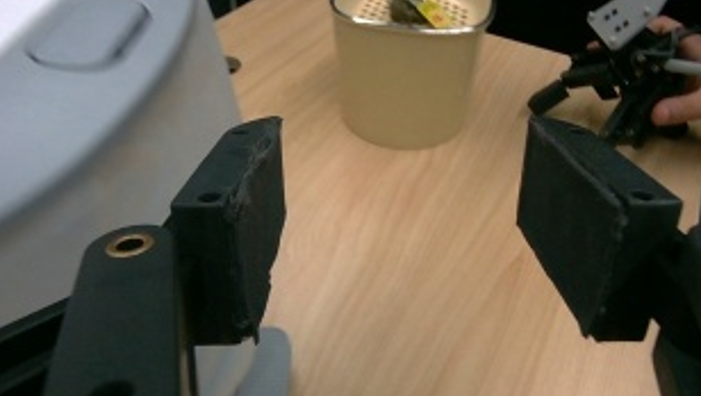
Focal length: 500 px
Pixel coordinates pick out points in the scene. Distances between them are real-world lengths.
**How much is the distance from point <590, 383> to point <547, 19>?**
Close to 1003 millimetres.

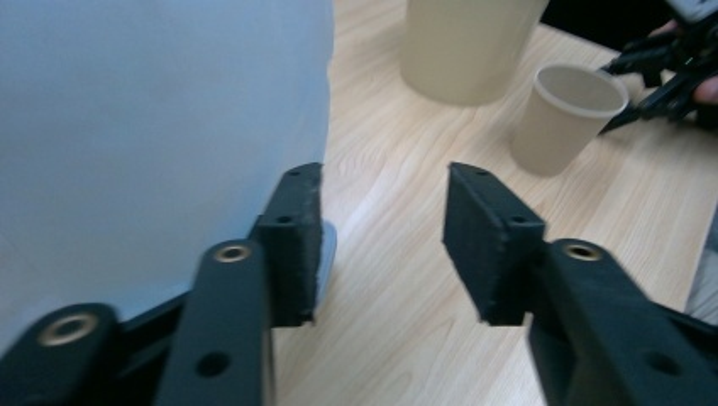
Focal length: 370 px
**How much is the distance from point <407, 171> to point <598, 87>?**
Close to 182 millimetres.

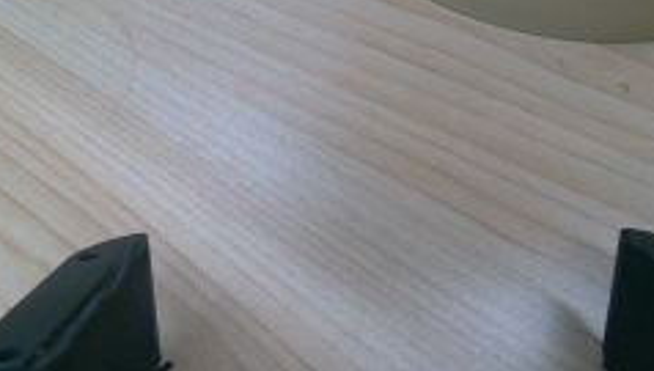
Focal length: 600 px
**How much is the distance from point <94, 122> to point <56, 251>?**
Close to 31 millimetres.

